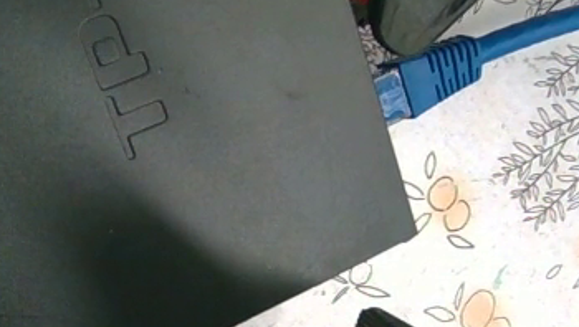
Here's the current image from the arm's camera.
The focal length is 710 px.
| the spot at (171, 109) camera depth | 0.13 metres |
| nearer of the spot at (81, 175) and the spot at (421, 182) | The spot at (81, 175) |
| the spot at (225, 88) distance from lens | 0.14 metres |
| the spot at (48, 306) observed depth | 0.12 metres |
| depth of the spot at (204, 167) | 0.14 metres |
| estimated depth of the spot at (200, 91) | 0.14 metres |
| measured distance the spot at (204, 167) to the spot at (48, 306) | 0.04 metres |
